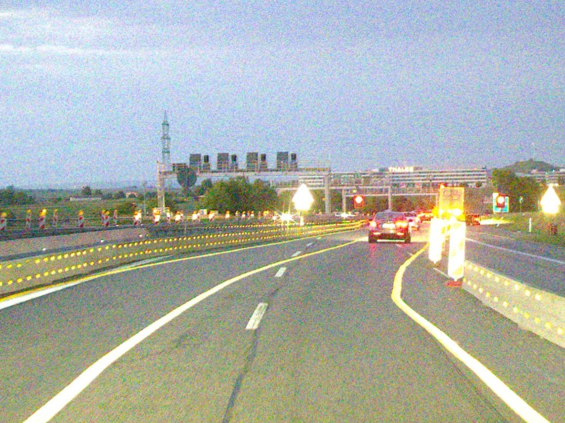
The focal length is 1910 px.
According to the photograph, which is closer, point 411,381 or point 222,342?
point 411,381

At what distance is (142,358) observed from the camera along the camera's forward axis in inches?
740

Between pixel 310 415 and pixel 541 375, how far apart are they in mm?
4135

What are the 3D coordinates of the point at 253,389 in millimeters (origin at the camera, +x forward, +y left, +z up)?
(15822, 242, -1460)

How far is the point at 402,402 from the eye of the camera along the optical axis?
14.9 metres

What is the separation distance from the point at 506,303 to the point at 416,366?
1077 cm

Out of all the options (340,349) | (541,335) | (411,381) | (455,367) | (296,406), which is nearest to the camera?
(296,406)

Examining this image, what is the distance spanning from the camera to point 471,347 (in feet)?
67.9

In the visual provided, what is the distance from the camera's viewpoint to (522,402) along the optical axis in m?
14.8

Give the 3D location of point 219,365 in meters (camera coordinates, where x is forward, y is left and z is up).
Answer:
(18.14, 0.59, -1.45)

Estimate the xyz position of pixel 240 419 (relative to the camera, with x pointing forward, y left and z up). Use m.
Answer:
(13.64, 0.30, -1.47)

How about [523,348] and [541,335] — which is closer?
[523,348]

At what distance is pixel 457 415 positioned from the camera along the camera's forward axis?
13.9 metres

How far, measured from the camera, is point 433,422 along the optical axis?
44.0 ft

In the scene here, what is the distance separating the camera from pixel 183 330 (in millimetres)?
22978

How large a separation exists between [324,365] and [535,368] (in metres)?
1.99

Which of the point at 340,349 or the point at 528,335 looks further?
the point at 528,335

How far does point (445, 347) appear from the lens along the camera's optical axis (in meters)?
20.8

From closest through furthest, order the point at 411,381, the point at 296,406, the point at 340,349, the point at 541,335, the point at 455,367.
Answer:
the point at 296,406, the point at 411,381, the point at 455,367, the point at 340,349, the point at 541,335

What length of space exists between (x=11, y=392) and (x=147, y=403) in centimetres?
143

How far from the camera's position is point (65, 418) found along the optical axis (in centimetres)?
1346

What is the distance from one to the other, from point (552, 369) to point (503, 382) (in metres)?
1.55

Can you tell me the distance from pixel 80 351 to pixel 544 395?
19.0 feet
